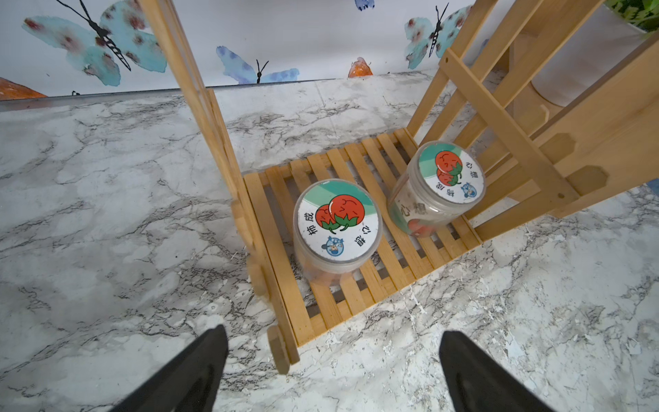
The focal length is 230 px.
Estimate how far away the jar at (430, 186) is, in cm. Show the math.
Actual size ≈ 7.3 cm
Edge pixels: (408, 165), (459, 215)
Apparent size = √((459 - 408)² + (215 - 165)²) = 71 px
Depth = focal length · actual size / apparent size = 230 · 7.3 / 71 = 23.6 cm
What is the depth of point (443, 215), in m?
0.25
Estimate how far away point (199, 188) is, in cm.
31.5
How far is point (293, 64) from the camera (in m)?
0.42
